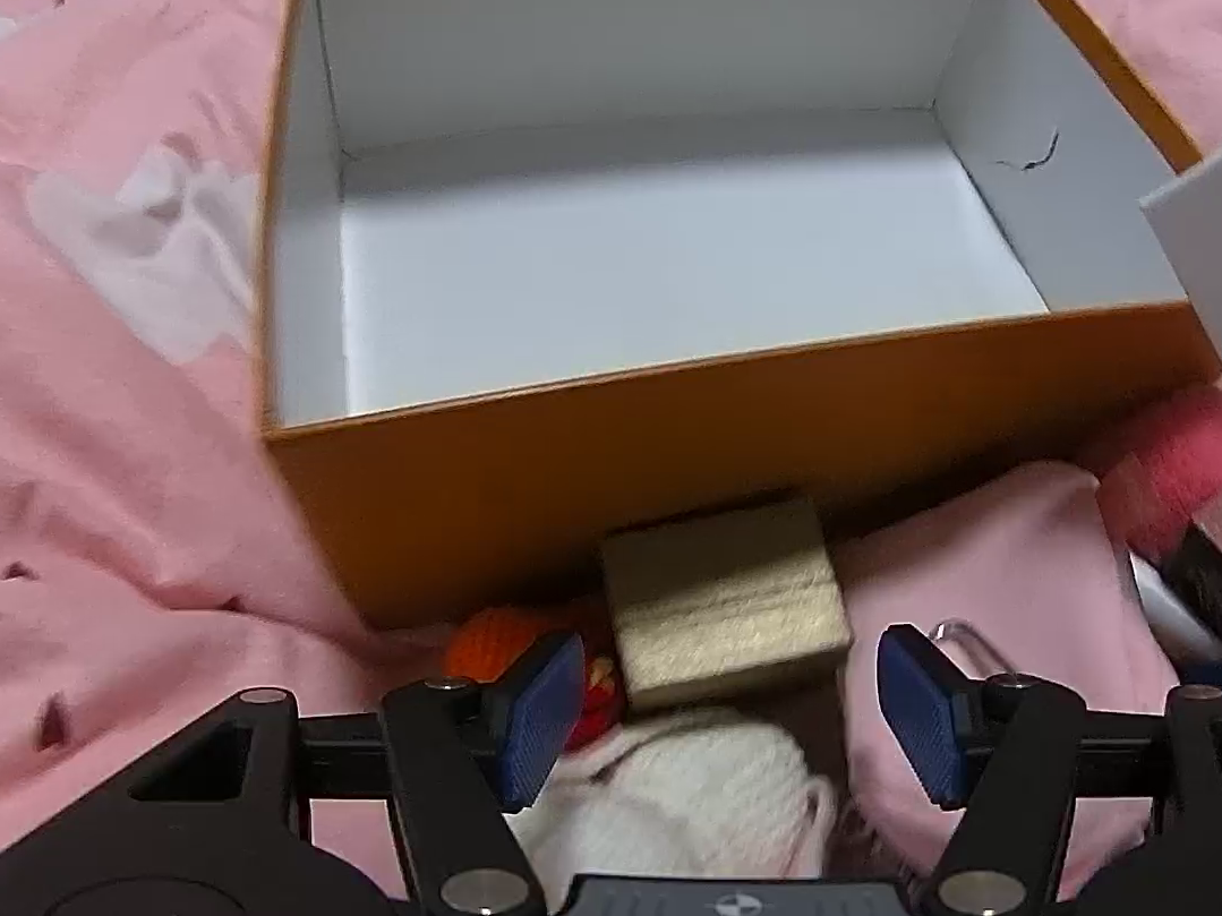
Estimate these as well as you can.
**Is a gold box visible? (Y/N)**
Y

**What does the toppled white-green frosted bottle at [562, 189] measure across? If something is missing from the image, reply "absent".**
absent

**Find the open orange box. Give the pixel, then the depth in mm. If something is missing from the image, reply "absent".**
[733, 471], 206 mm

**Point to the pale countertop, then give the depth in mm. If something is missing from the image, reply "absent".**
absent

